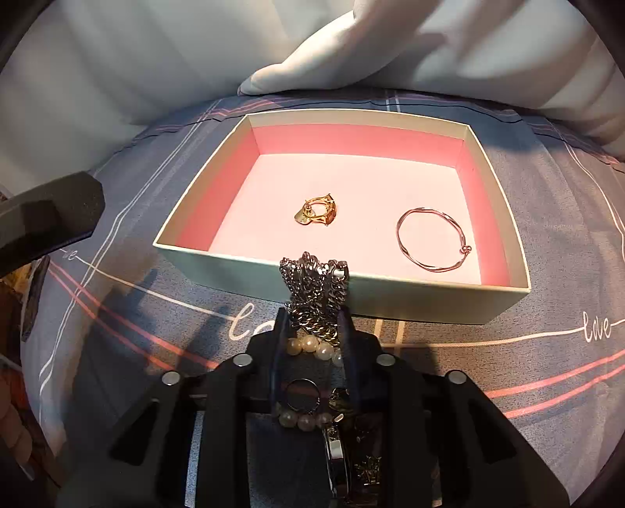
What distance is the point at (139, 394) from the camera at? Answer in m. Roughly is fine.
Estimated at 0.11 metres.
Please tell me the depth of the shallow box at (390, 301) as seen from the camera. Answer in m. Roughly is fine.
Depth: 0.10 metres.
